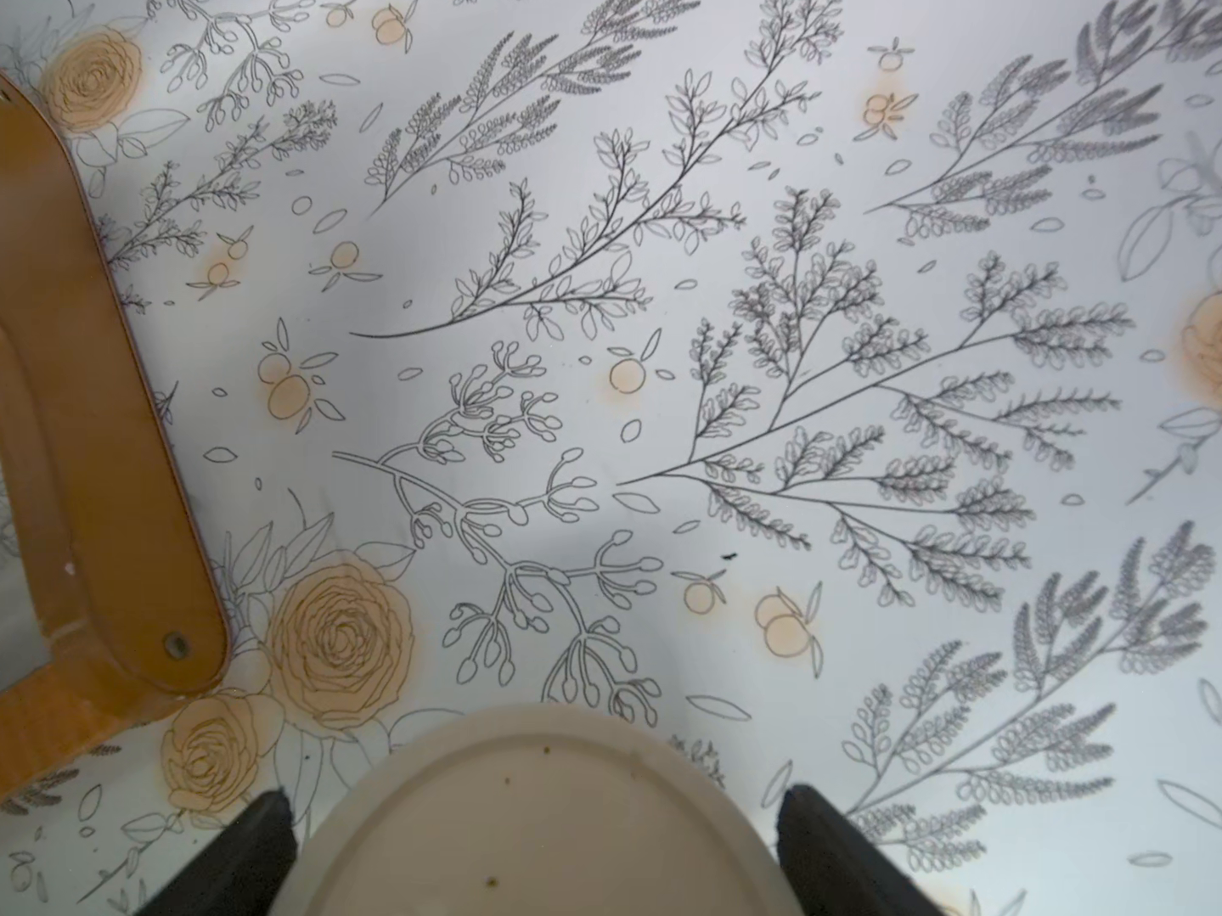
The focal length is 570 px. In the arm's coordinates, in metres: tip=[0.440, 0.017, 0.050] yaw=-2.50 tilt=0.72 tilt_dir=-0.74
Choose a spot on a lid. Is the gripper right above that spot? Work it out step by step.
Lid: at (526, 899)
Spot straight below the gripper: (532, 821)
Gap right in the image ≈ 0.003 m
Gap up in the image ≈ -0.003 m
Image right, in the arm's axes = (cos(yaw), sin(yaw)) = (cos(-2.50), sin(-2.50)) = (-0.801, -0.598)
Image up, in the arm's axes = (-sin(yaw), cos(yaw)) = (0.598, -0.801)
Move = gap right × image right + gap up × image up = 0.003 × (-0.801, -0.598) + (-0.003) × (0.598, -0.801) = (-0.004, 0.001) m
Target = tip + move = (0.440, 0.017) + (-0.004, 0.001) = (0.436, 0.018) m
Length of the move = √((-0.004)² + 0.001²) = 0.004 m
Lined up (within 0.02 m)? 0.004 < 0.02, so yes
